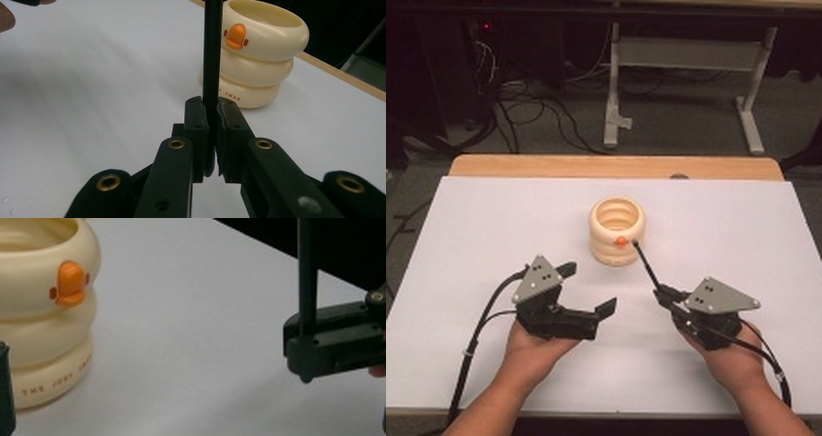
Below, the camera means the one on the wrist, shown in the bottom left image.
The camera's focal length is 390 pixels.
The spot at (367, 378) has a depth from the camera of 33.0 cm.
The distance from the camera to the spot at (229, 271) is 44.2 cm.
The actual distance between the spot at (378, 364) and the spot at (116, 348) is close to 17.7 cm.
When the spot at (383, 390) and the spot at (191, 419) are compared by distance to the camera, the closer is the spot at (191, 419).
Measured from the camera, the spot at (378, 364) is 18.3 cm away.
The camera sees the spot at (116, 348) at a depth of 28.7 cm.
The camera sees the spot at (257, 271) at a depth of 46.0 cm.
